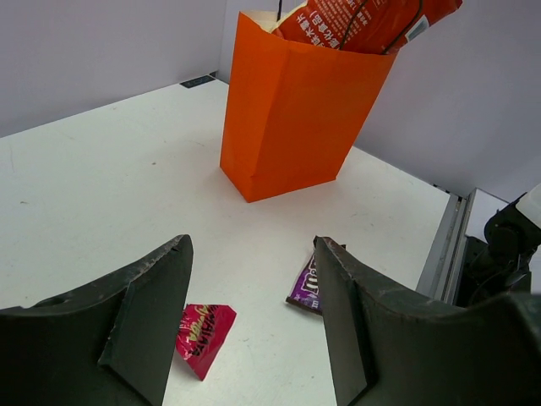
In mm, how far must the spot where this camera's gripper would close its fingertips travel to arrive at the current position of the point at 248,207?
415

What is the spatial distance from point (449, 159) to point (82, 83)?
2.607 feet

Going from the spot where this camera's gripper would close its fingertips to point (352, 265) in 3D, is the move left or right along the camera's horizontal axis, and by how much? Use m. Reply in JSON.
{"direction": "right", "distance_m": 0.033}

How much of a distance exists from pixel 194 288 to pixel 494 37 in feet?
2.229

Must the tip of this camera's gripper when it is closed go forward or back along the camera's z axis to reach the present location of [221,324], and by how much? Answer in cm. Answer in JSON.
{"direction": "forward", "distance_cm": 24.4}

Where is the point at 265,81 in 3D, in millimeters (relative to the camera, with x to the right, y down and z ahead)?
(2, -164, 438)

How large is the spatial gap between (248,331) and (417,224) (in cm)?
39.4

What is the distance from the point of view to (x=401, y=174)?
73.9cm

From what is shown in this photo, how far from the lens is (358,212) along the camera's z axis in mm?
612

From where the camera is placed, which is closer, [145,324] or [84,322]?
[84,322]

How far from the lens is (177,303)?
0.129m

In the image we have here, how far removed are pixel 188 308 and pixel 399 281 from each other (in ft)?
1.070

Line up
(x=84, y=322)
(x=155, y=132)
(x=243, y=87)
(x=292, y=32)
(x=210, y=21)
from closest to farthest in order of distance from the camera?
(x=84, y=322) < (x=292, y=32) < (x=243, y=87) < (x=155, y=132) < (x=210, y=21)

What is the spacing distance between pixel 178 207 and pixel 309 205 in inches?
9.05

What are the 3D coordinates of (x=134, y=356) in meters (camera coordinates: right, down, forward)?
(-0.034, 0.040, 0.088)

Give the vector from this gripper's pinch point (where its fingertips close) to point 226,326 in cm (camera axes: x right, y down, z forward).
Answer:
(-3.9, 12.8, 25.0)

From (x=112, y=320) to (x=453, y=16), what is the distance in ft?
2.528

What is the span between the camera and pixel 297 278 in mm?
476

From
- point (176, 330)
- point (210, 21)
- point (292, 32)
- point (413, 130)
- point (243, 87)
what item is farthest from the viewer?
point (210, 21)

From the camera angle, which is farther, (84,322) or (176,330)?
(176,330)

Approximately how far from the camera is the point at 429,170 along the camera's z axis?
2.542 ft

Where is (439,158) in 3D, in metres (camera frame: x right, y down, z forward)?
(0.401, -0.108, 0.751)

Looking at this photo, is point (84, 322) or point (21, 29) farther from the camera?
point (21, 29)

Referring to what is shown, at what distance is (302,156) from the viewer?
561 mm

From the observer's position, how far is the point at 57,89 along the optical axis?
61.8 centimetres

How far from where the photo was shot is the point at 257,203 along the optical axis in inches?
22.68

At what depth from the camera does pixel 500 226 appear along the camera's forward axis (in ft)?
1.543
